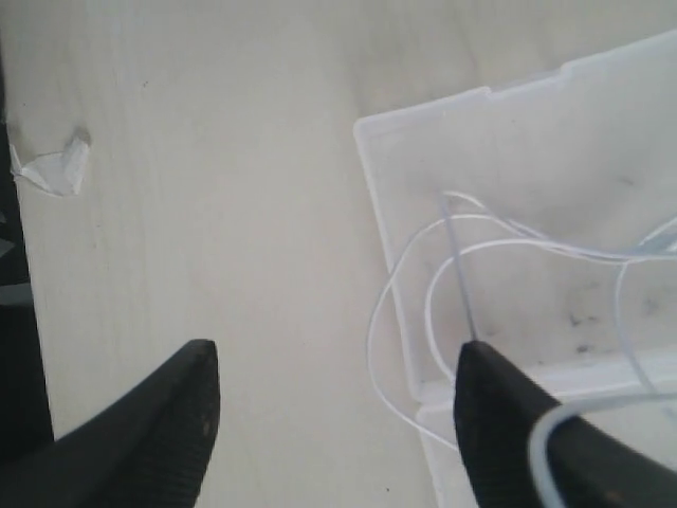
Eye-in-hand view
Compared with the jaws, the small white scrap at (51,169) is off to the left.
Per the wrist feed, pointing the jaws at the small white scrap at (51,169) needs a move up.
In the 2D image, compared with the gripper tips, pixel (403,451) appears lower.
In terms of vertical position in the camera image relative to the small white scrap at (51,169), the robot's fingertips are further down.
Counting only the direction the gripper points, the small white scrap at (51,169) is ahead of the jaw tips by 0.120 meters.
